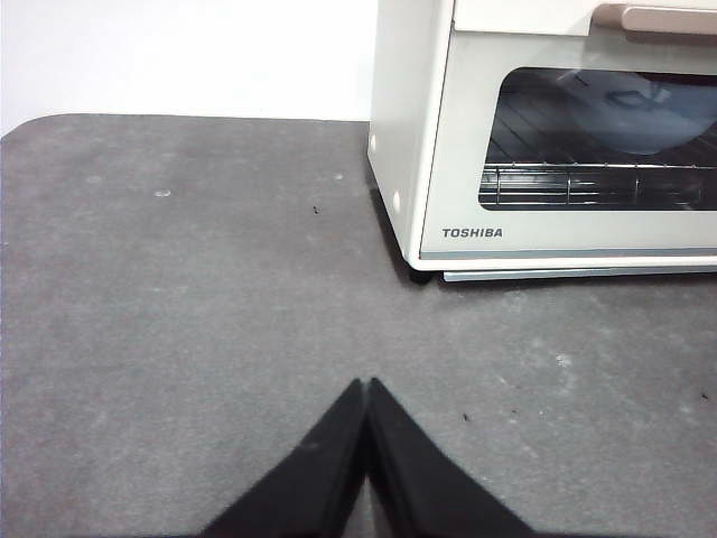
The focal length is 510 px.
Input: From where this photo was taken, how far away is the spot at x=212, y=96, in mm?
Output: 679 millimetres
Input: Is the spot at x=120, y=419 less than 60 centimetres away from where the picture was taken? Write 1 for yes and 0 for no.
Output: 1
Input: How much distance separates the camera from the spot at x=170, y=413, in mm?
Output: 264 millimetres
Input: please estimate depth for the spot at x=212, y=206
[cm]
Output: 46.4 centimetres
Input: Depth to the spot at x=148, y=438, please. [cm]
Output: 25.0 centimetres
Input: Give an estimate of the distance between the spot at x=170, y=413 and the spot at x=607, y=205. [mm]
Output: 298 millimetres
